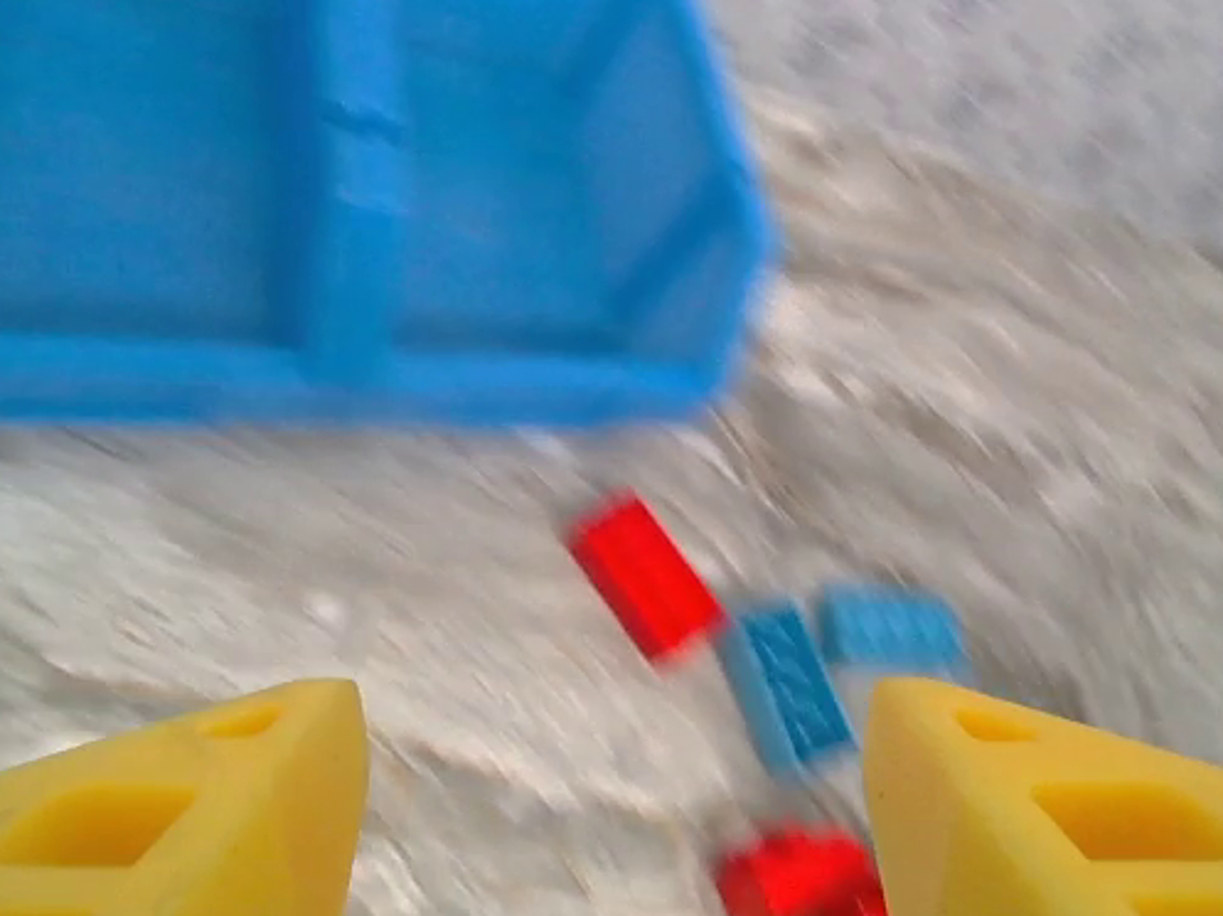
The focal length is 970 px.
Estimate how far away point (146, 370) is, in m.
0.30
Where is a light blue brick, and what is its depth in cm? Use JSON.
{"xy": [771, 661], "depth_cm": 38.2}
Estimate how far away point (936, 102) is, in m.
0.63
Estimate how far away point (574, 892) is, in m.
0.33
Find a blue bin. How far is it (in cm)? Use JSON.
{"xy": [230, 97], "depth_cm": 42.7}
